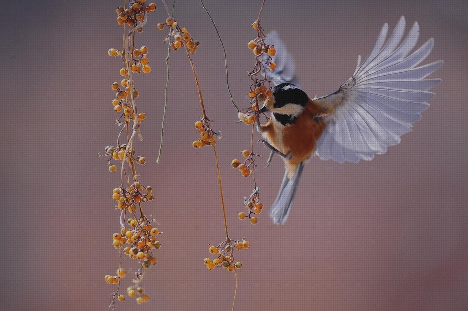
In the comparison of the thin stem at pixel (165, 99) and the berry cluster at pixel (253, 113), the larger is the berry cluster.
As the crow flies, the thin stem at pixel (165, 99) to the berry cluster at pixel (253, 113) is 0.080 m.
